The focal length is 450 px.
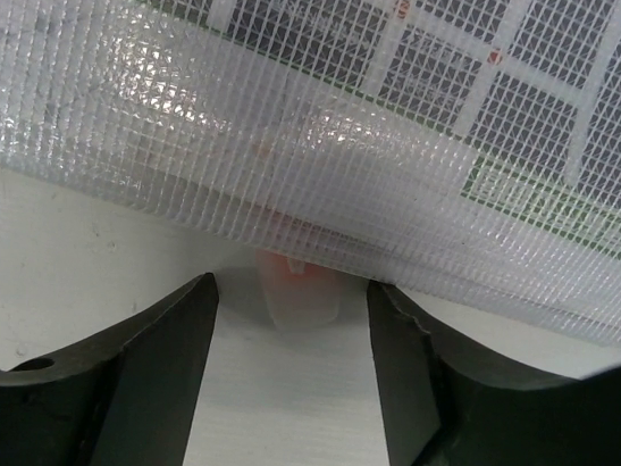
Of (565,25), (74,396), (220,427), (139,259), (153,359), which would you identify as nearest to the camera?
(74,396)

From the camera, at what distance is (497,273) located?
0.140m

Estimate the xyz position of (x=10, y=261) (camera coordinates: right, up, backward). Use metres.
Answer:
(-0.098, -0.009, -0.144)

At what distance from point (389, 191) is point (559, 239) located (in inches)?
2.23

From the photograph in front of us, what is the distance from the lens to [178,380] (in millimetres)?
108

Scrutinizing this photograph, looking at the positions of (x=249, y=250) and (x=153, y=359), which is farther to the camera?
(x=249, y=250)

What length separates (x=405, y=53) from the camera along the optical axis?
11.5 cm

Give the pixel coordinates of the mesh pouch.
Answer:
(287, 107)

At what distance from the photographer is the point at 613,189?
0.432 feet

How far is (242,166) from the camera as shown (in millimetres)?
123

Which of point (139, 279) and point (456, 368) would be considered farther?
point (139, 279)

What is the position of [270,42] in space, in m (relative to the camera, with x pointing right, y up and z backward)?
(-0.010, 0.048, -0.111)

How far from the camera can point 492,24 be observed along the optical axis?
11.4cm

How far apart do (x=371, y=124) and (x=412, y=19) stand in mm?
28

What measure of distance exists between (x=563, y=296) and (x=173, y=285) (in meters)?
0.129

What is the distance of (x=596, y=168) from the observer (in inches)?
5.09

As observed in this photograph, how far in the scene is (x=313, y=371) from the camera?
0.530 feet
